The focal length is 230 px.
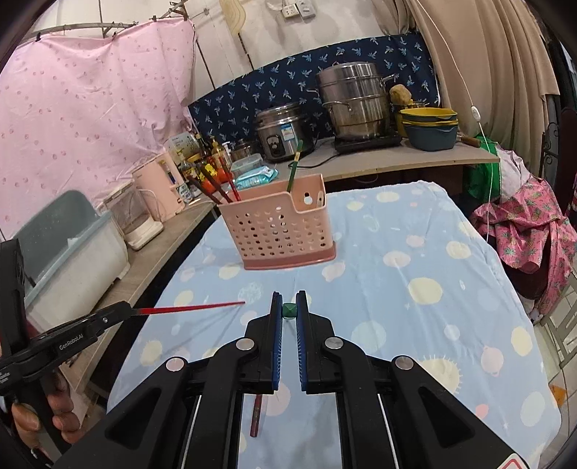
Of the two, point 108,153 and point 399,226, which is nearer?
point 399,226

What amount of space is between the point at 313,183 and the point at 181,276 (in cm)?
37.1

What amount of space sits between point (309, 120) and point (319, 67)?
1.061 feet

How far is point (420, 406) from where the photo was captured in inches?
1.59

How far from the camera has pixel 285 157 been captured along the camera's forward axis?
99.8 centimetres

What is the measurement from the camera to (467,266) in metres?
0.284

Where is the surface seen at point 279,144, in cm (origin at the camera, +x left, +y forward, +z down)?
(3.9, 96.1, -40.2)

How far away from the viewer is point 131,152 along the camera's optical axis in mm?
807

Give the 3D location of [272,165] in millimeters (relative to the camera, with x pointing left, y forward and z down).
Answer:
(76, 1030, -321)

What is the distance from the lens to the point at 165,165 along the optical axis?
2.507 feet

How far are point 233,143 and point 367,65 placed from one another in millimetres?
958

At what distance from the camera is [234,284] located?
0.426 metres

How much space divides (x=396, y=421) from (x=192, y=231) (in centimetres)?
73.4

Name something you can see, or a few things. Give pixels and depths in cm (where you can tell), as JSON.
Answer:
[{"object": "holder", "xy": [281, 228], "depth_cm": 38.5}, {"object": "green chopstick", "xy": [289, 311]}]

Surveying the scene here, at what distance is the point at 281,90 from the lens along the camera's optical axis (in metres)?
1.063

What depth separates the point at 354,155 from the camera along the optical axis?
0.823 metres

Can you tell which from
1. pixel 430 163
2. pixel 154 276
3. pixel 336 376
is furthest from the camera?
pixel 430 163

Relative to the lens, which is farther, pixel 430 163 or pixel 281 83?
pixel 281 83
